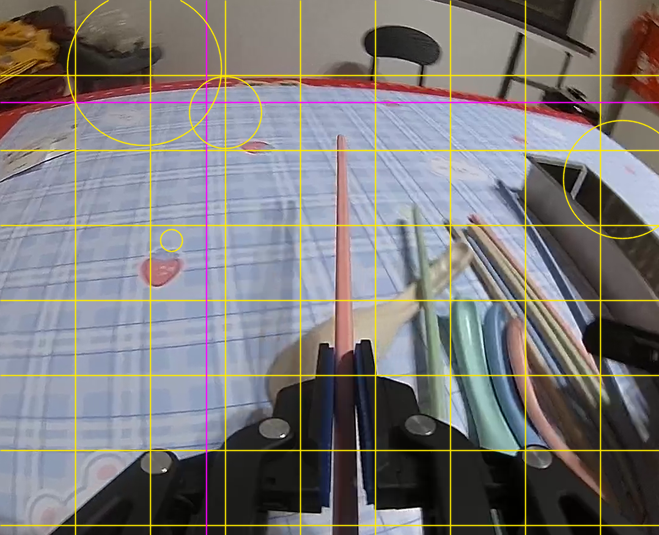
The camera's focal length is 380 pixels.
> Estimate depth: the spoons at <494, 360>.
Its depth is about 17.2 cm.
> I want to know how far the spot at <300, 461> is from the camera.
It's about 7.4 cm away.
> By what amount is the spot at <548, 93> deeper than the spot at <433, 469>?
About 114.8 cm.
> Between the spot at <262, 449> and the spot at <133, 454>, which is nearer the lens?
I'd say the spot at <262, 449>.
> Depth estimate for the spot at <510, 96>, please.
Roughly 142.1 cm.
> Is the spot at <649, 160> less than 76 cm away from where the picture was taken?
No.
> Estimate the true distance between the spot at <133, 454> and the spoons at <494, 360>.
Looks like 17.2 cm.
